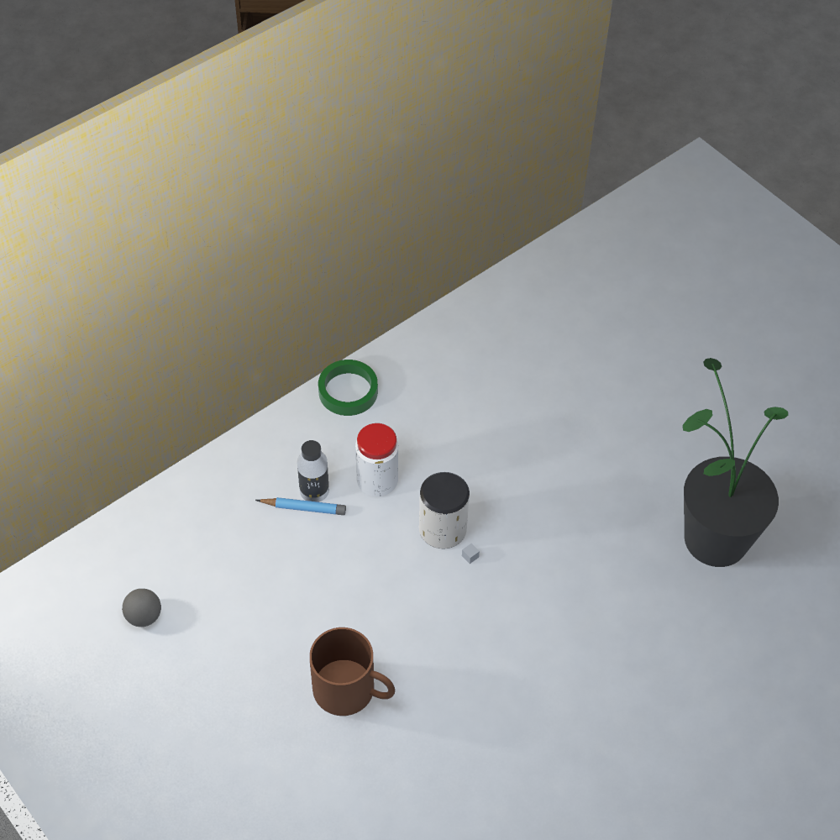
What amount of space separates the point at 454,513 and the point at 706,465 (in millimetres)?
386

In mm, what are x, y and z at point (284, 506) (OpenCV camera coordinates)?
(-211, 134, 2326)

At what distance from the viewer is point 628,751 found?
6.934 ft

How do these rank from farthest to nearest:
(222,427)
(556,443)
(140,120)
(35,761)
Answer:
1. (222,427)
2. (556,443)
3. (140,120)
4. (35,761)

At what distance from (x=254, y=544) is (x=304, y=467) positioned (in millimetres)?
144

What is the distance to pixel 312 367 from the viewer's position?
3.003 metres

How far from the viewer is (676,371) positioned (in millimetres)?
2506

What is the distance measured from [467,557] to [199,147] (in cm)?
76.5

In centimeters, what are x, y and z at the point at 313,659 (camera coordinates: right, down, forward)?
(-15.0, 33.8, 211.4)

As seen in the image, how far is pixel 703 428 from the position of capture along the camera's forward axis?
8.001 feet

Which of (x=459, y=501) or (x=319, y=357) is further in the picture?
(x=319, y=357)

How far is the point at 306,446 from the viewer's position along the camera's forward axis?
2264 millimetres

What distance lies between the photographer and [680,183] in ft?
9.050

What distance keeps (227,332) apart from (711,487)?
968mm

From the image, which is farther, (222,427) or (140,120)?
(222,427)

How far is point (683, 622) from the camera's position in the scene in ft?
7.325

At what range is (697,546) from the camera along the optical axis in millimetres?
2257
